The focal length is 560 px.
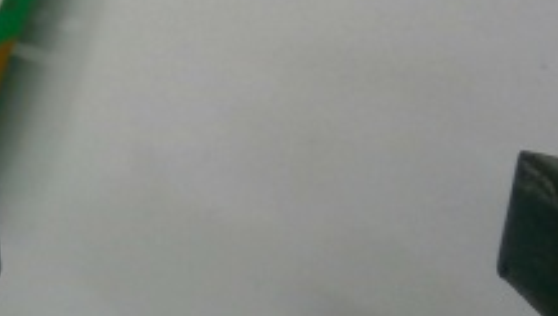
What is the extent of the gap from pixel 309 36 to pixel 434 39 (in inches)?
1.68

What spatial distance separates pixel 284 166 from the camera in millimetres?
179

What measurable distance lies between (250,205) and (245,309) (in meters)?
0.032

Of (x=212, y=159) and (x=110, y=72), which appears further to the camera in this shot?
(x=110, y=72)

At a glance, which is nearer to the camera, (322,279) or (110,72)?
(322,279)

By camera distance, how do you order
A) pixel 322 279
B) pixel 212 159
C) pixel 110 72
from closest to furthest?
pixel 322 279 < pixel 212 159 < pixel 110 72

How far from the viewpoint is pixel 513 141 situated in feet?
0.572

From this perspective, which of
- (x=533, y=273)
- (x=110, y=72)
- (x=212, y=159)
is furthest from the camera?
(x=110, y=72)

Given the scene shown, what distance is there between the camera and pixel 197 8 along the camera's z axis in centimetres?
22.2

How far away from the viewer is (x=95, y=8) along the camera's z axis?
23.1 cm

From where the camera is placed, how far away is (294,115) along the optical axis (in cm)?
18.9

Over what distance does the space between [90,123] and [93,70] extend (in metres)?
0.027

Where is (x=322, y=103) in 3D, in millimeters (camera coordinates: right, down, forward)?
(14, -19, 190)

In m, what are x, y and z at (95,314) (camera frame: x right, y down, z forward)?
(-0.055, 0.047, 0.161)

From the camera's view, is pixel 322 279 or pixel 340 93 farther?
pixel 340 93

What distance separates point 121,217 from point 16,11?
0.092m

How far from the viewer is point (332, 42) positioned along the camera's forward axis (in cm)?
20.3

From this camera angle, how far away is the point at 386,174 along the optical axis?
0.174 metres

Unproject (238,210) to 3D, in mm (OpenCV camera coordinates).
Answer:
(-13, 16, 173)

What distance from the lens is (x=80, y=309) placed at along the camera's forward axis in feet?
0.532

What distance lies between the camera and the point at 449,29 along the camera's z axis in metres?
0.199

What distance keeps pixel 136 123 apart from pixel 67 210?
39 millimetres

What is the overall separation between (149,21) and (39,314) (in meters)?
0.122
